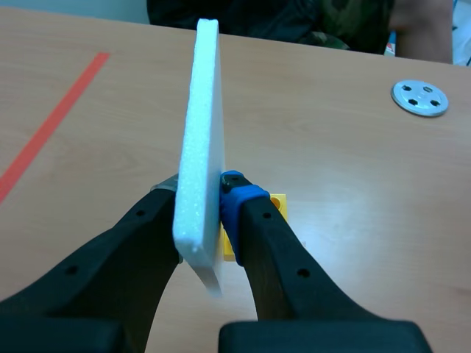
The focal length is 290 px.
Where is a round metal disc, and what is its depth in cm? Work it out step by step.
Location: (419, 98)
Edge pixels: (392, 88), (446, 108)
Size in the image = √((446 - 392)² + (108 - 88)²) = 58 px
Real size ≈ 7.9 cm
Depth = focal length × real size / size in the image = 290 × 7.9 / 58 = 39.5 cm
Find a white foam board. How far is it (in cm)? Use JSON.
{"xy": [199, 132], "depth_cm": 8.4}
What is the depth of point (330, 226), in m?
0.304
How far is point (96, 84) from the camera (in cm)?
40.5
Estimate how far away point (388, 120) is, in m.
0.398
